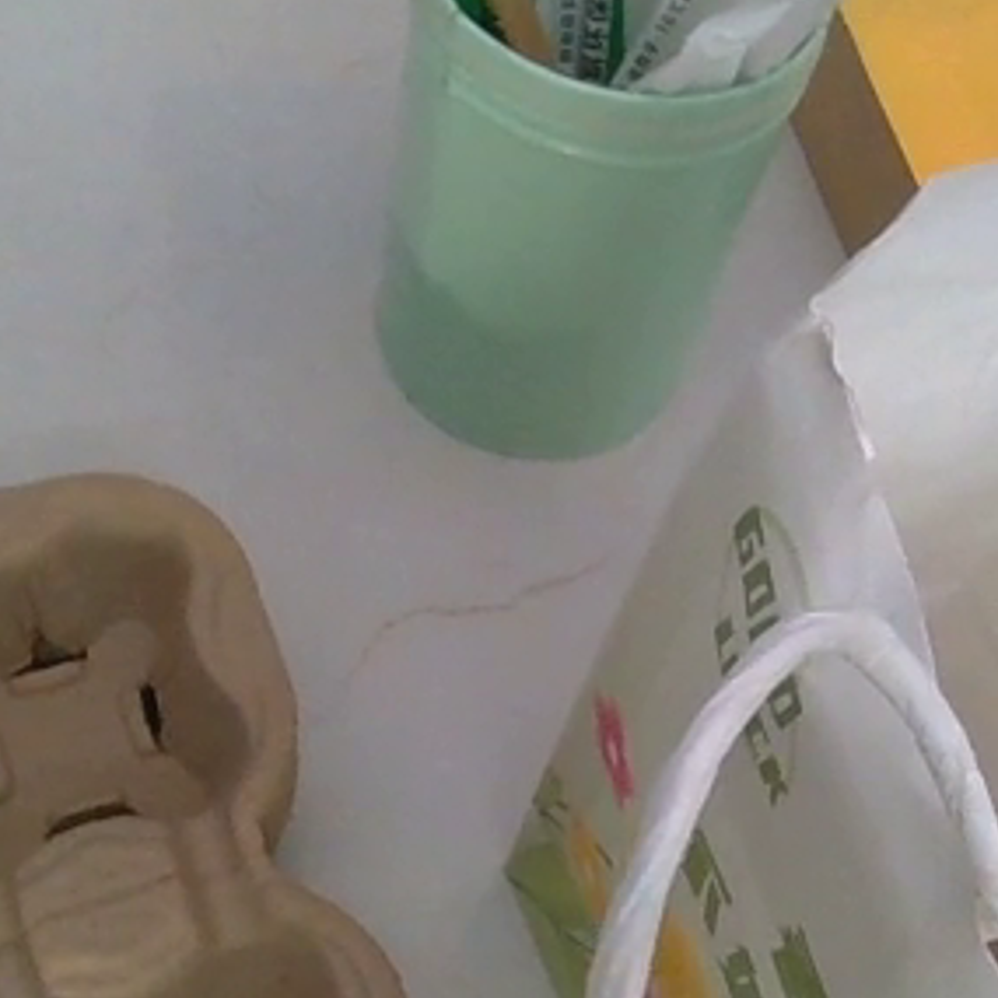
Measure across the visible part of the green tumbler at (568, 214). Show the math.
Physical size ≈ 9.4 cm
Endpoints: (399, 147), (718, 273)
Apparent size = √((718 - 399)² + (273 - 147)²) = 343 px
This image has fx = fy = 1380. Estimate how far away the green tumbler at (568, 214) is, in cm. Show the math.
Depth = focal length · physical size / apparent size = 1380 · 9.4 / 343 = 37.8 cm
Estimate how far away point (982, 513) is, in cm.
25.7
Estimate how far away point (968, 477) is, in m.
0.243
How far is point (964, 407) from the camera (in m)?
0.220
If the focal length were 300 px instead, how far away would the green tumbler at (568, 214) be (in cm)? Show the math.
Depth = focal length · physical size / apparent size = 300 · 9.4 / 343 = 8.2 cm
